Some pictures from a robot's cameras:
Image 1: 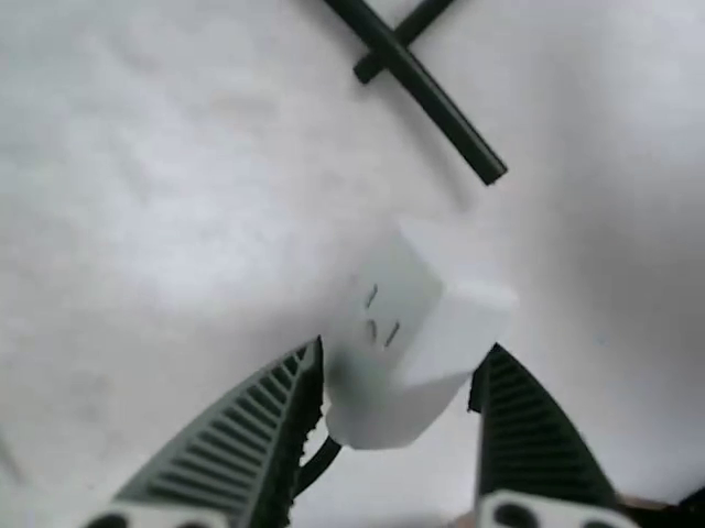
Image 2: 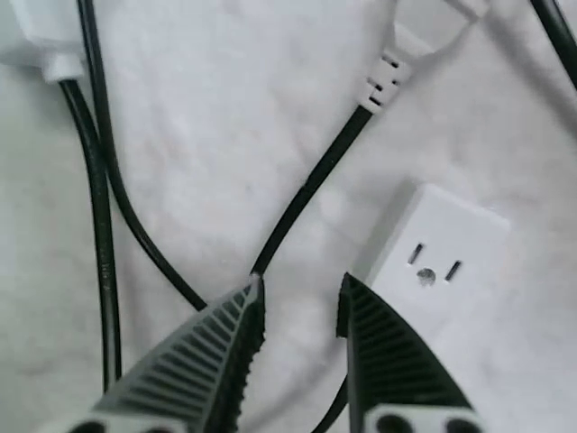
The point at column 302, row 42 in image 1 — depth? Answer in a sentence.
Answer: The distance from the camera to the point at column 302, row 42 in image 1 is 10.0 cm.
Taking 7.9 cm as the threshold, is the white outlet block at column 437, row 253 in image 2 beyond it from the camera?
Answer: Yes
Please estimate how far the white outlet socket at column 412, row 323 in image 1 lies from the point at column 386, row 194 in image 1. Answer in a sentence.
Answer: From the white outlet socket at column 412, row 323 in image 1 to the point at column 386, row 194 in image 1 it is 3.3 cm.
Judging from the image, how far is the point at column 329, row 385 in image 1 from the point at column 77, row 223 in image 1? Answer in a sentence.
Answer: A string stretched from the point at column 329, row 385 in image 1 to the point at column 77, row 223 in image 1 would measure 7.0 cm.
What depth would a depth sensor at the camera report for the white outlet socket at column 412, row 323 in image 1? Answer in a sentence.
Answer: The camera sees the white outlet socket at column 412, row 323 in image 1 at a depth of 9.7 cm.
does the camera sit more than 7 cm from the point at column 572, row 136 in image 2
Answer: Yes
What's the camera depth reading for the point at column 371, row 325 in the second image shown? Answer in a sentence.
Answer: Relative to the camera, the point at column 371, row 325 in the second image shown sits at a depth of 10.2 cm.
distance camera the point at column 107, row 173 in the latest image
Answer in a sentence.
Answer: Relative to the camera, the point at column 107, row 173 in the latest image sits at a depth of 13.6 cm.
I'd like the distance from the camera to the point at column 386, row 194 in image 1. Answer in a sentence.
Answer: The point at column 386, row 194 in image 1 appears at a camera distance of 11.5 cm.
